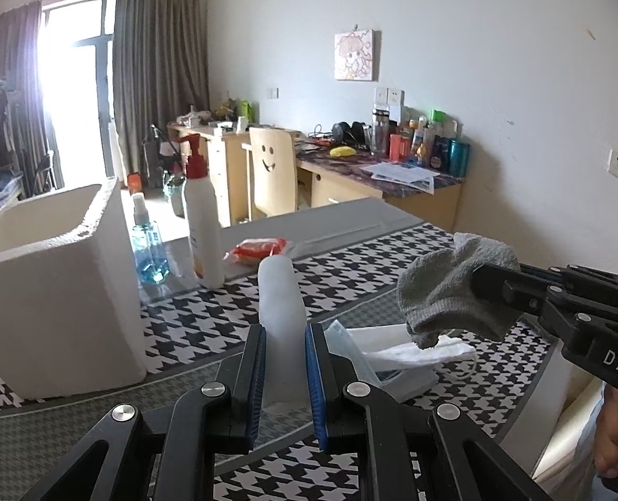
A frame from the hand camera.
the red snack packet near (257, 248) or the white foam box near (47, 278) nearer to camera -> the white foam box
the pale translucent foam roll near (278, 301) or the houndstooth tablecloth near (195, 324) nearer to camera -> the pale translucent foam roll
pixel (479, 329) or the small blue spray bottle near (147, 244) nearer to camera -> pixel (479, 329)
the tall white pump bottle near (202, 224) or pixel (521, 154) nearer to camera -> the tall white pump bottle near (202, 224)
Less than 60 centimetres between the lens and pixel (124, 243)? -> yes
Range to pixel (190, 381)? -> 24.5 centimetres
